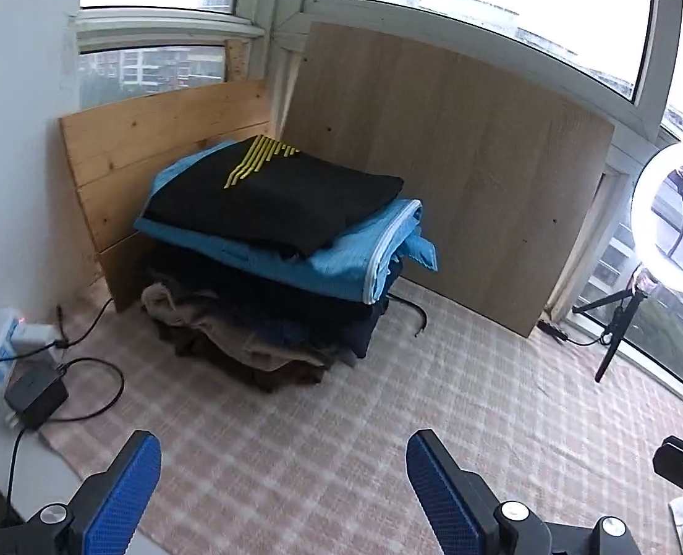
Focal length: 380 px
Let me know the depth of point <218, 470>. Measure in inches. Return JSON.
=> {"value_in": 12.5}
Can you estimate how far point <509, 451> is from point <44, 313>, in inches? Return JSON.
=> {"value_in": 25.6}
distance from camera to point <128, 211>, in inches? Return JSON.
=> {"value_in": 17.1}
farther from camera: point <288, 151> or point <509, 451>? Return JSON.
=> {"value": "point <288, 151>"}
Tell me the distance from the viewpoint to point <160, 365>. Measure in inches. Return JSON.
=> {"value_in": 15.8}
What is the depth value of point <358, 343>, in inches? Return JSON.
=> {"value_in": 15.1}
